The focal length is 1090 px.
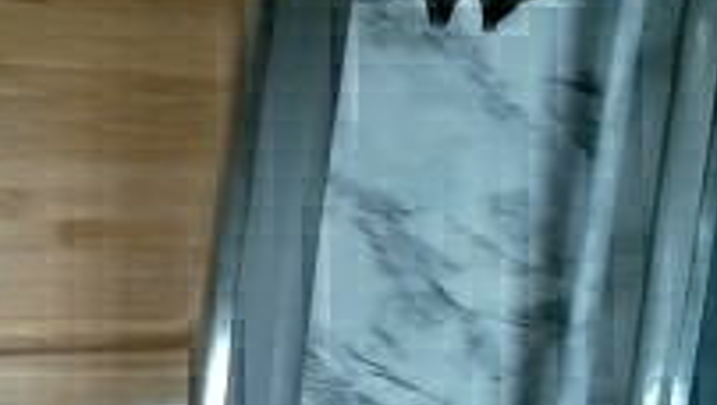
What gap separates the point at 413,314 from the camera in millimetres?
324

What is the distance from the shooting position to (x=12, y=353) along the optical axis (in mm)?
254

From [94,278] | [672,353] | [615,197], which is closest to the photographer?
[94,278]

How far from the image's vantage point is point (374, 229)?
1.044 ft

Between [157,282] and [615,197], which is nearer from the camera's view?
[157,282]

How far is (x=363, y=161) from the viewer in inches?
12.44

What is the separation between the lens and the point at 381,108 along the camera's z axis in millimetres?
318

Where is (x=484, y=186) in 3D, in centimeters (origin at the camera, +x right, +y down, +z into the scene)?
(3.8, -0.5, 33.4)

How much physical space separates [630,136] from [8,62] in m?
0.19

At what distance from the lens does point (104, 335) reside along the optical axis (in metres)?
0.26

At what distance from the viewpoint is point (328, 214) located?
0.31m

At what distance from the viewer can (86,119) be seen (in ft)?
0.85

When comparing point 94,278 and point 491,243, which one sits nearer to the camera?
point 94,278

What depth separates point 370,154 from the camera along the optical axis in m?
0.32

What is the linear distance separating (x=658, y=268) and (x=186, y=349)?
0.13m

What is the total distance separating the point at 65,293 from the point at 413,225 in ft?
0.36

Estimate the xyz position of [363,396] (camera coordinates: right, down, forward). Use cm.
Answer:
(0.1, 5.6, 31.7)

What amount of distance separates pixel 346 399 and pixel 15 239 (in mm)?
109

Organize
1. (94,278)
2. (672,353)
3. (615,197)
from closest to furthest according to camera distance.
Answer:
(94,278)
(672,353)
(615,197)

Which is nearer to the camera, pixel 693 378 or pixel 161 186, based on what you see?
pixel 161 186

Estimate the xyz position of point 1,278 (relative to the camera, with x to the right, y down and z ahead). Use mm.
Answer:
(-84, 18, 252)

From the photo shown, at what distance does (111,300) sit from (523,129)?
0.466ft
